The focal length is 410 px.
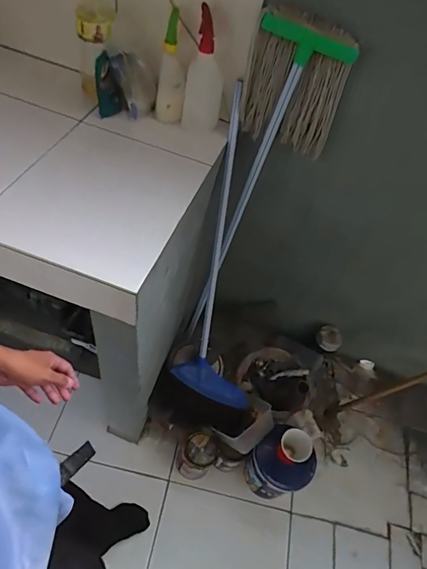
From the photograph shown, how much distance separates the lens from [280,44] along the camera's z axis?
33.15 inches

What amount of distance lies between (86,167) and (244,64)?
450 mm

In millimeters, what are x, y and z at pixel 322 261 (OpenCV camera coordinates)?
(423, -88, 1602)

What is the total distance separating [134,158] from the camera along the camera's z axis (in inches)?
39.58

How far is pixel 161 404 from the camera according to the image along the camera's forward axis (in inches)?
51.92

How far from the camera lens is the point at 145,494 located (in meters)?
1.265

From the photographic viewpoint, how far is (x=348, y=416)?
152.4cm

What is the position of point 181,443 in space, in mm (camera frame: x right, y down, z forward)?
(-105, 516, 1344)

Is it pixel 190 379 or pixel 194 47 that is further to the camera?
pixel 190 379

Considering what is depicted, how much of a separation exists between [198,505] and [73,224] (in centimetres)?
92.7

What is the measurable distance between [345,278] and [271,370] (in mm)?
451

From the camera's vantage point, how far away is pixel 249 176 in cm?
105.6

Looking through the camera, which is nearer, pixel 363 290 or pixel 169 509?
pixel 169 509

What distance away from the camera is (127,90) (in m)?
0.960

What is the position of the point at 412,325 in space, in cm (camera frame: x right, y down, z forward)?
(73.2, 15.3, 152.2)

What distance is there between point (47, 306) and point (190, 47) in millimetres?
888

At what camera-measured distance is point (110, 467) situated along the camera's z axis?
1.293 metres

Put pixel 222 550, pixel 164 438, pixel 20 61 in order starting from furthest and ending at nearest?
pixel 164 438
pixel 222 550
pixel 20 61

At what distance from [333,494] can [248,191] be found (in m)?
1.011

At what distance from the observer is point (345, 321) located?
1.603 m

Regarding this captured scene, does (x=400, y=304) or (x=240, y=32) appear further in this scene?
(x=400, y=304)

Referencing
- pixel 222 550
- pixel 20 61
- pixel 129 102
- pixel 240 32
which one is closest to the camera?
pixel 240 32

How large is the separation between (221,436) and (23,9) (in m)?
1.248
